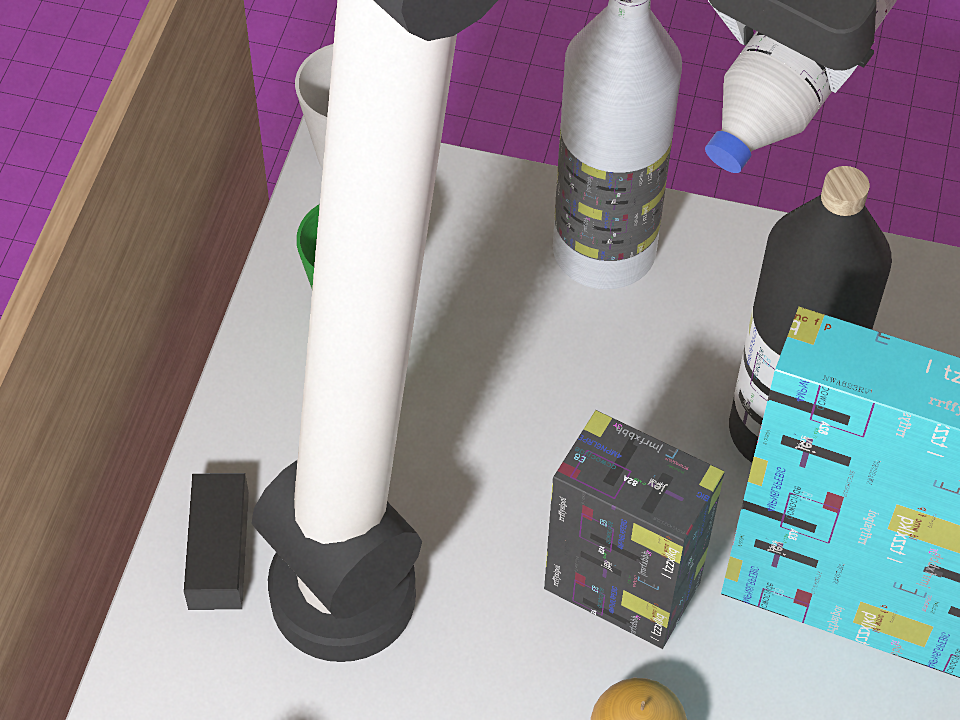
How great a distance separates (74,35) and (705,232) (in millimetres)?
1452

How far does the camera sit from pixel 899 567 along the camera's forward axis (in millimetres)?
1392

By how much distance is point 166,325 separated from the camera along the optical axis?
1.67 m

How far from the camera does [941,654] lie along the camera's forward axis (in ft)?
4.81

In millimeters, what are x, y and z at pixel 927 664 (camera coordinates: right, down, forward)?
(331, 225, 1486)

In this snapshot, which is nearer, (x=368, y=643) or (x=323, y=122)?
(x=368, y=643)

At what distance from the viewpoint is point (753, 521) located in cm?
141.7

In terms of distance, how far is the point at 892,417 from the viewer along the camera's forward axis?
1254 mm

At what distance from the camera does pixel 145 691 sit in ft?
4.83

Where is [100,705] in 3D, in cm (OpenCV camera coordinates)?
(-27.7, 25.2, 146.7)

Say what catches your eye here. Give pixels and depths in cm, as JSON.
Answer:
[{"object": "block", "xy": [216, 541], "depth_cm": 150.5}]

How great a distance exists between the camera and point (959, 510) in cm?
130.8

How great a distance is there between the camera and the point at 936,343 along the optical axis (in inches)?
64.93

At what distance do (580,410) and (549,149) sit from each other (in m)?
1.21

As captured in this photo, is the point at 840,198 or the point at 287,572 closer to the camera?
the point at 840,198

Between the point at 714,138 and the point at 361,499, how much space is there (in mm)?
351

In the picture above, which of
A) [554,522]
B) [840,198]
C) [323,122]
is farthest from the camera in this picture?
[323,122]

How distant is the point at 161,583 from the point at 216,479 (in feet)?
0.29
